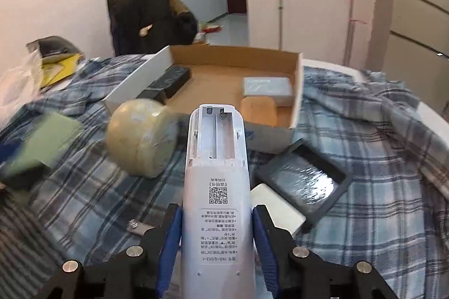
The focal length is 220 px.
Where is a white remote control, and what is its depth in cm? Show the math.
Position in the image: (217, 219)
Opposite edges: (183, 211), (251, 210)
Size in pixels = √((251 - 183)² + (211 - 210)²) = 68 px
Physical size ≈ 3.6 cm
Distance = focal length × physical size / size in pixels = 220 × 3.6 / 68 = 11.6 cm
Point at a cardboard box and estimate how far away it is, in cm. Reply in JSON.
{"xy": [297, 93], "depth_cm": 22.8}
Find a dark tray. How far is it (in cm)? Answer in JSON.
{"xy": [305, 179], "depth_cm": 19.7}
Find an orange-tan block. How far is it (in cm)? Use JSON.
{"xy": [259, 109], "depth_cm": 24.8}
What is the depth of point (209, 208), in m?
0.112
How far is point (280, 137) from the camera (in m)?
0.203
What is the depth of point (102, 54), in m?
1.736
